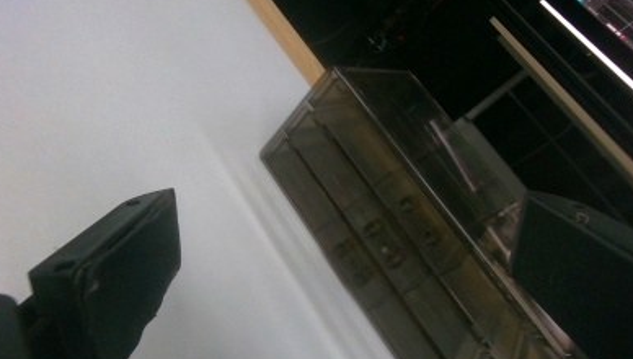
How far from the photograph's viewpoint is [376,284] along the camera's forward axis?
260mm

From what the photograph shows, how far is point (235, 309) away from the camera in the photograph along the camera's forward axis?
214 millimetres

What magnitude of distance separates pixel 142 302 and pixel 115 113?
0.705 feet

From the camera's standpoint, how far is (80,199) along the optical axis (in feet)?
0.65

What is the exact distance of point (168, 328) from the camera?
186mm

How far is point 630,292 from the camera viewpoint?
0.06 m

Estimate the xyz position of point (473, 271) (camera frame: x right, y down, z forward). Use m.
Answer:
(0.096, 0.057, 0.218)

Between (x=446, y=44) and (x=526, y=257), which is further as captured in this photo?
(x=446, y=44)

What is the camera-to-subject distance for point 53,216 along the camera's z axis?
0.605 ft

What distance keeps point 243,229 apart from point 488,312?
16.8 centimetres

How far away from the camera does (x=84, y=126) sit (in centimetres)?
22.5

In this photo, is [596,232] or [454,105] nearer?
[596,232]

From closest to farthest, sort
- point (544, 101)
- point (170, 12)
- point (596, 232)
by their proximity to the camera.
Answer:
point (596, 232), point (170, 12), point (544, 101)

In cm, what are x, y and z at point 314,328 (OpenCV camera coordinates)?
(-0.2, 10.2, 23.9)

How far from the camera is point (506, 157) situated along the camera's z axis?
1667 mm

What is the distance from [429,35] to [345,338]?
1609 millimetres

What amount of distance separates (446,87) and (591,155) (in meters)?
0.66

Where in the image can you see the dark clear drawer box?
(418,234)
